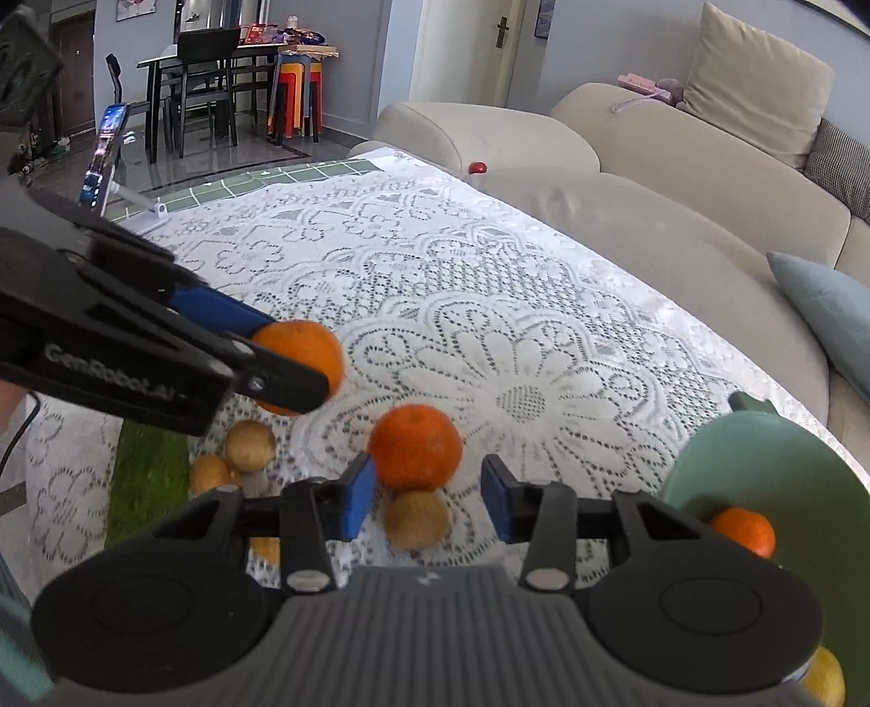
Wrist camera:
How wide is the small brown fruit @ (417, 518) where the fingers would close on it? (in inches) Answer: 1.1
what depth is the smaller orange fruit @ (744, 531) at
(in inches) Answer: 5.6
